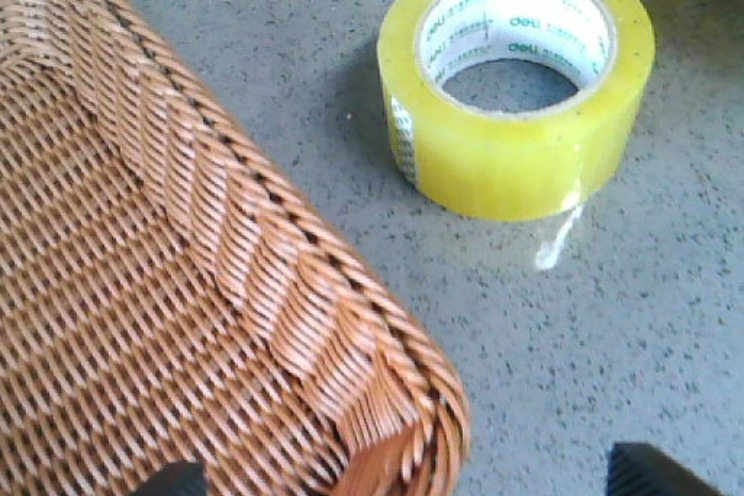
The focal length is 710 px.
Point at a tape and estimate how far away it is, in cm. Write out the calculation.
Pixel: (496, 166)
Edges: (386, 110), (637, 110)
Span in the image = 637 - 386 = 251 px
Physical span ≈ 10.0 cm
Depth = focal length × physical span / span in the image = 710 × 10.0 / 251 = 28.3 cm
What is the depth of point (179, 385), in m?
0.27
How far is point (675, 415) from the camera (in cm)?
26.6
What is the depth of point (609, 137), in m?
0.28
